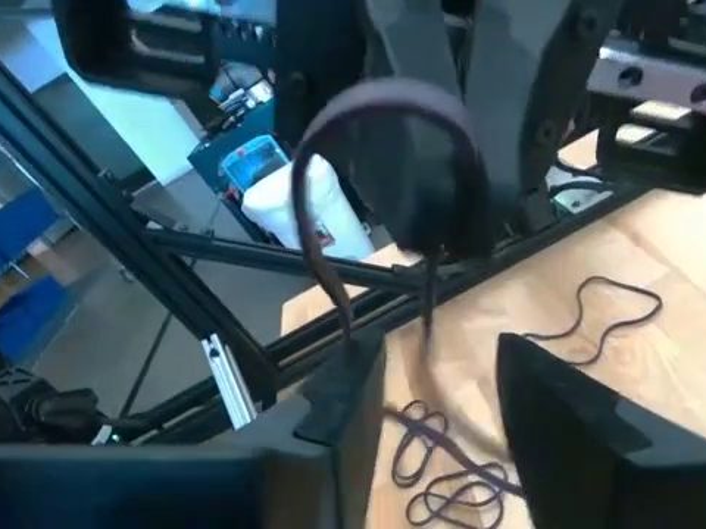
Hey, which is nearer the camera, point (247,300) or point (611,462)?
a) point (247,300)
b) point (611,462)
b
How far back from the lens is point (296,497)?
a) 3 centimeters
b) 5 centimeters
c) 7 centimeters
b
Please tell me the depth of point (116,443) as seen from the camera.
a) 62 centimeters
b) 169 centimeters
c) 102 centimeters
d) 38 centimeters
a
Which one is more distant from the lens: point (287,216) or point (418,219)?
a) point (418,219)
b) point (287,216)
b
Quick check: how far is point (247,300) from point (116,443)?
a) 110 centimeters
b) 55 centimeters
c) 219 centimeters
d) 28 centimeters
c
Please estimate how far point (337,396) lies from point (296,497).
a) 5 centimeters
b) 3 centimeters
b
